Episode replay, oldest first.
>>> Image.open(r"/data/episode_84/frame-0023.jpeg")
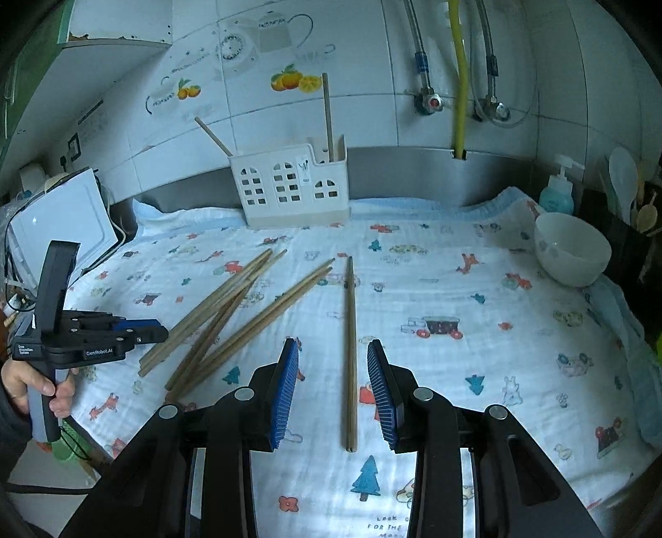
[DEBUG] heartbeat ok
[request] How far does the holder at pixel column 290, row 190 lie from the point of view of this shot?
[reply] 15.9 in.
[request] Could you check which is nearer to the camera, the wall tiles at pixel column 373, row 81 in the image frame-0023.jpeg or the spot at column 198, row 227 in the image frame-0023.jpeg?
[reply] The wall tiles at pixel column 373, row 81 in the image frame-0023.jpeg.
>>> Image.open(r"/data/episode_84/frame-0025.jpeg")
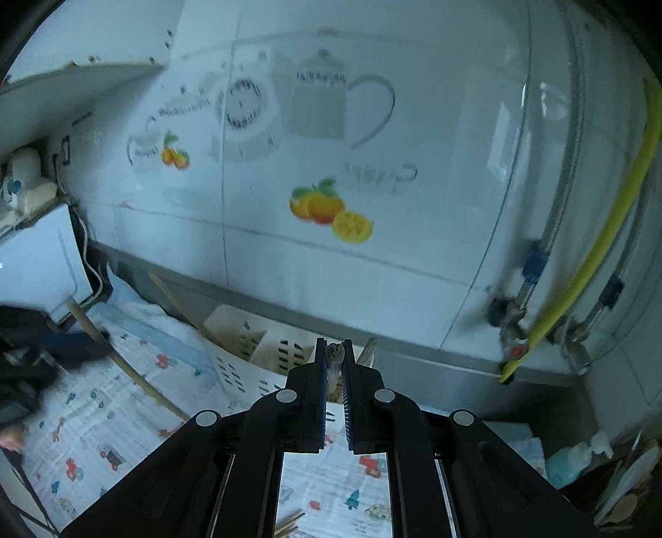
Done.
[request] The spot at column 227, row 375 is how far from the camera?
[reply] 11.4 in.
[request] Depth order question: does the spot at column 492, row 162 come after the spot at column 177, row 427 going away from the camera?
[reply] No.
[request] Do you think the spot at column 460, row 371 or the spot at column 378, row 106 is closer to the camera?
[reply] The spot at column 378, row 106.
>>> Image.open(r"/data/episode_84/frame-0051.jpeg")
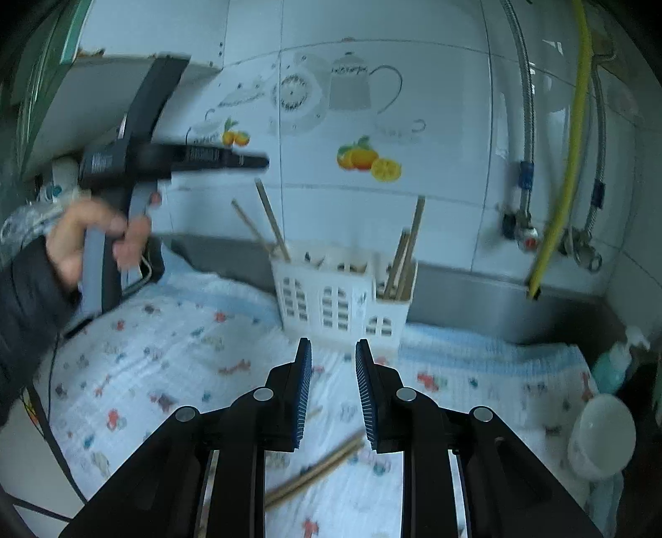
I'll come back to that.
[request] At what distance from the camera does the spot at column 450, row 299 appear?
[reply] 15.2 in.
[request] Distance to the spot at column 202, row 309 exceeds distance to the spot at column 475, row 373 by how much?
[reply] 5.7 in.
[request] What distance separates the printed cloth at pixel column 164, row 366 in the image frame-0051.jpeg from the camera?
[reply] 12.9 in.
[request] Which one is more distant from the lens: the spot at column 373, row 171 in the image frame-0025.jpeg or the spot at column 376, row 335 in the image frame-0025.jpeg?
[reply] The spot at column 376, row 335 in the image frame-0025.jpeg.
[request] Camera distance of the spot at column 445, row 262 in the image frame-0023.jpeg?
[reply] 11.9 in.
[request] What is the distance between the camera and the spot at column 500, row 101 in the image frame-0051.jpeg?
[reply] 9.9 in.
